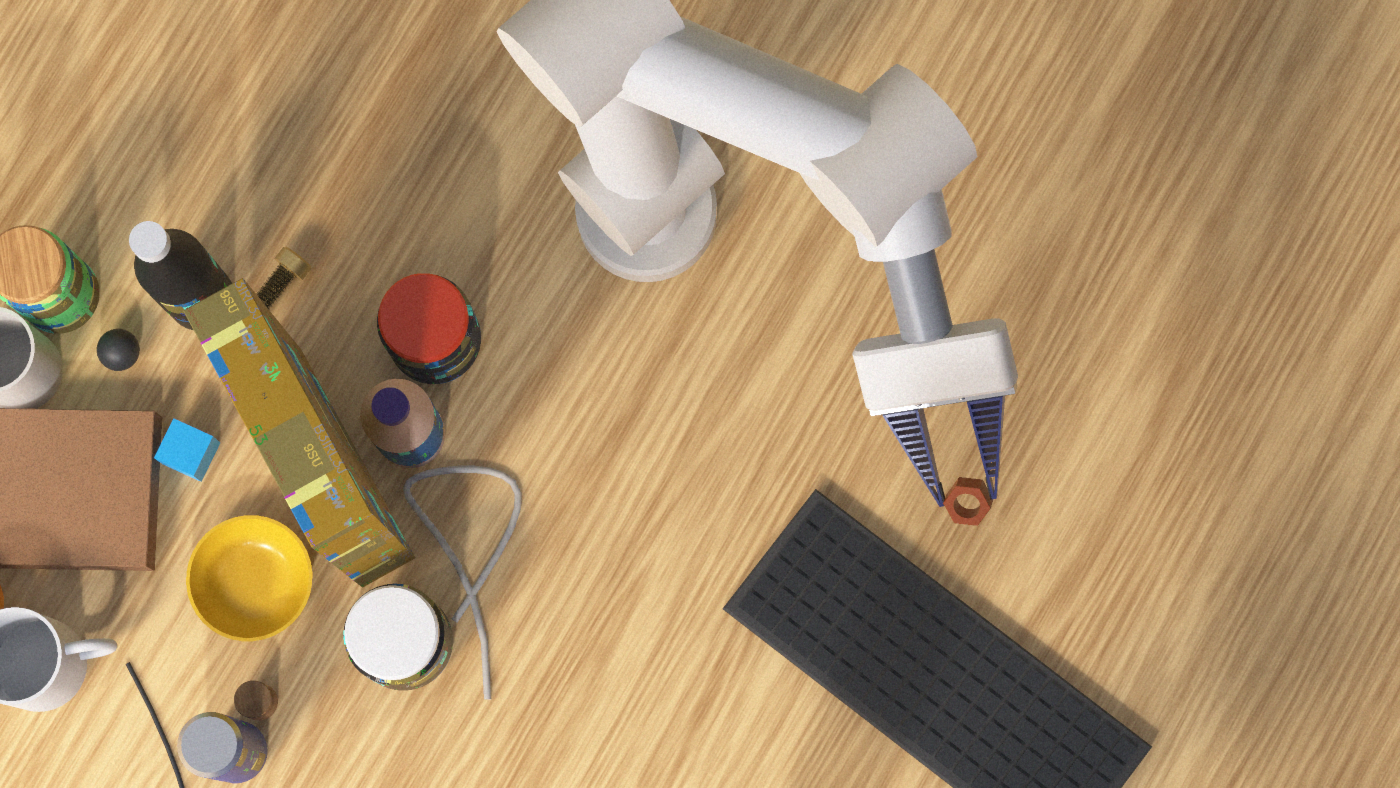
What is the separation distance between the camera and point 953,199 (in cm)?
256.3

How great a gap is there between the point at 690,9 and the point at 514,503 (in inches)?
18.37

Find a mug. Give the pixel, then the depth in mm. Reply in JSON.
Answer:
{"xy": [42, 660], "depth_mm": 2503}

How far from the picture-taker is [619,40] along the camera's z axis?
2077mm

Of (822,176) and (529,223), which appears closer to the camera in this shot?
(822,176)

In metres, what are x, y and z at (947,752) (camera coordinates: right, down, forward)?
(0.208, 0.302, 2.467)

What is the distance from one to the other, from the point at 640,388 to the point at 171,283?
416mm

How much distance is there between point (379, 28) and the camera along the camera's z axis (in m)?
2.596

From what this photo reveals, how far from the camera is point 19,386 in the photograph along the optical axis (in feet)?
8.056

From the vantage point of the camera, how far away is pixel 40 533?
248.8 cm

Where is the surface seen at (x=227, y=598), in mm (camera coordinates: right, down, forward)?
(-405, 175, 2510)

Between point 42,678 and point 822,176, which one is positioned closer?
point 822,176

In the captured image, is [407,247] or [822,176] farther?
[407,247]

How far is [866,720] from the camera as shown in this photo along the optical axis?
2.483 m

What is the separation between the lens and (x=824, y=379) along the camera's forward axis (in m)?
2.538

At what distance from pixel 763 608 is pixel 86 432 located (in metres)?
0.597

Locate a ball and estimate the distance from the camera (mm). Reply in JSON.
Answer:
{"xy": [118, 349], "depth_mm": 2514}

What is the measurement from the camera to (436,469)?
2.524 m

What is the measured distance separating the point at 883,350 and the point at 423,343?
429mm
